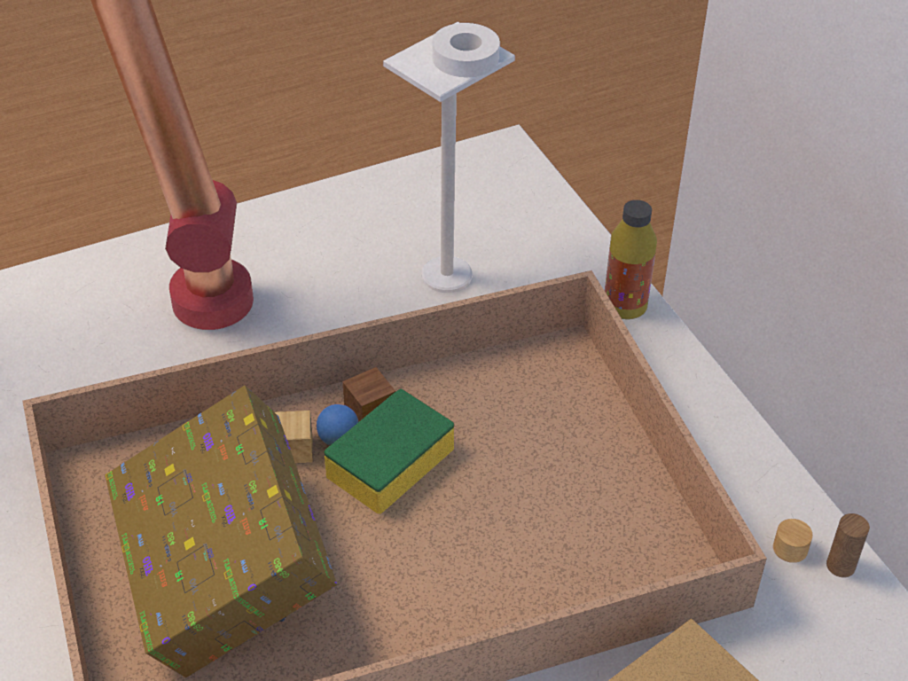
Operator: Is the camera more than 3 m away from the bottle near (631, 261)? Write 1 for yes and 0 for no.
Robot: 0
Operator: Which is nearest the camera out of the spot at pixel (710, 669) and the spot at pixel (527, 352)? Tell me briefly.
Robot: the spot at pixel (710, 669)
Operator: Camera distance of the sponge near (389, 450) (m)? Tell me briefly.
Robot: Close to 1.42 m.
